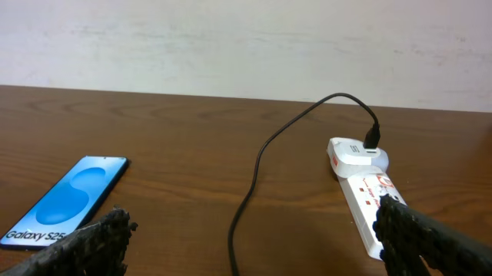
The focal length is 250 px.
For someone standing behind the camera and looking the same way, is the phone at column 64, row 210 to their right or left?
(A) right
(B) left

B

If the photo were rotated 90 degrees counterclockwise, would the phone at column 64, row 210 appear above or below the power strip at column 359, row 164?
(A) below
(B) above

A

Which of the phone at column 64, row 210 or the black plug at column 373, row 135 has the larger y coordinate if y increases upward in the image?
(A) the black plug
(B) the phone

A

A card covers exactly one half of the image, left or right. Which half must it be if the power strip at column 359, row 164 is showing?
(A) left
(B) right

A

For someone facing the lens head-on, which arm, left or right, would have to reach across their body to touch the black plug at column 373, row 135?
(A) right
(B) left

A

